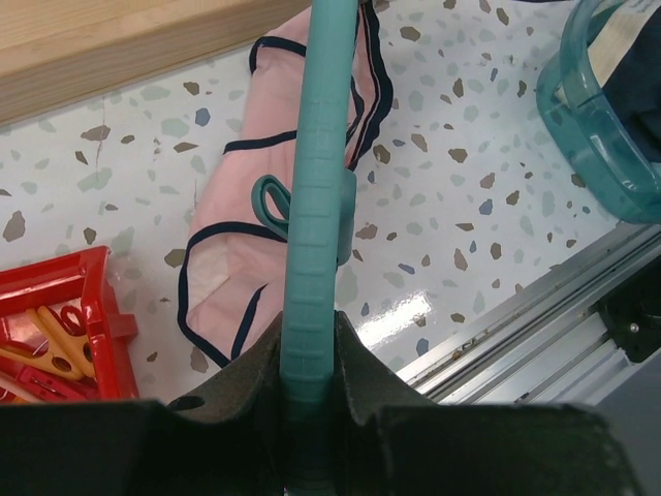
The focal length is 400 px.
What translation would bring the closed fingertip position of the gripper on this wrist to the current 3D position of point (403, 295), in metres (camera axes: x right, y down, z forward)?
(0.066, 0.013, 0.201)

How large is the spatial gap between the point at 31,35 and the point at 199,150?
146 mm

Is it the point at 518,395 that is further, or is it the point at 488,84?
the point at 488,84

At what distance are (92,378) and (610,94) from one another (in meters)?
0.53

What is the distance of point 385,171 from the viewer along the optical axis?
14.24 inches

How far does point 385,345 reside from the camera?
1.114 ft

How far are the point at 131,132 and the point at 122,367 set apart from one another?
18.1cm

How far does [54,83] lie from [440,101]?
1.042 feet

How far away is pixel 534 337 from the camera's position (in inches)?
14.74

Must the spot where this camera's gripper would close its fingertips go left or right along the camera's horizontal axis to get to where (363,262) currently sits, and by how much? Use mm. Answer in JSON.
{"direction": "right", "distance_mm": 30}

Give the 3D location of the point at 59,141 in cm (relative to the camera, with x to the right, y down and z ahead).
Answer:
(-21.0, -8.3, 30.1)

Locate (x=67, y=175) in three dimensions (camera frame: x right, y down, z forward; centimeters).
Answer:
(-20.3, -5.7, 30.0)

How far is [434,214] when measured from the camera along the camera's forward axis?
36.7cm

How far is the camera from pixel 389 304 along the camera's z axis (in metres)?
0.35

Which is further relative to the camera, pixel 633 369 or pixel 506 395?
pixel 633 369

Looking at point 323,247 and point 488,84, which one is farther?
point 488,84

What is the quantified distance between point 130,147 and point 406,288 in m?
0.25

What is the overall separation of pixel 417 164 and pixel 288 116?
12.5cm

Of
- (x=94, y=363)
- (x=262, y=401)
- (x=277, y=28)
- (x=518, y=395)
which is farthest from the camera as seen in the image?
(x=518, y=395)

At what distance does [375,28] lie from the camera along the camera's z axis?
0.37 metres

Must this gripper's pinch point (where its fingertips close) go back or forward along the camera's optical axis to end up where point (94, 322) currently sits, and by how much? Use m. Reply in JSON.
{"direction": "forward", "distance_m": 0.073}

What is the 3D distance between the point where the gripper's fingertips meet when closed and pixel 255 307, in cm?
17.1

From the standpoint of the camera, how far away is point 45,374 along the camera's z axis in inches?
10.32

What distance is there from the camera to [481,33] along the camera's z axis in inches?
16.12

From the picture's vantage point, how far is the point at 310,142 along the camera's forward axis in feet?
0.28

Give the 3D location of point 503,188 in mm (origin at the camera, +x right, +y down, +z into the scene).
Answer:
(162, -61, 389)

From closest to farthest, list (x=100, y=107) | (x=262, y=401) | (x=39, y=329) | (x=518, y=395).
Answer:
1. (x=262, y=401)
2. (x=39, y=329)
3. (x=100, y=107)
4. (x=518, y=395)
